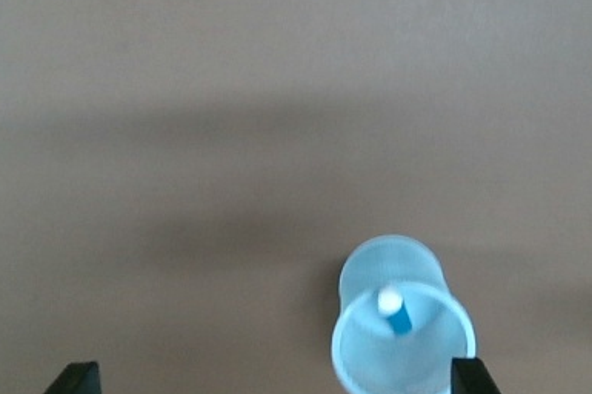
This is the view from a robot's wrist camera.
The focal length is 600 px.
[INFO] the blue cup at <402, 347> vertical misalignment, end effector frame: 11.8 cm down
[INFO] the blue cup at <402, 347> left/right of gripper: right
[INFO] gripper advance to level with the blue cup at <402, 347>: 27.4 cm
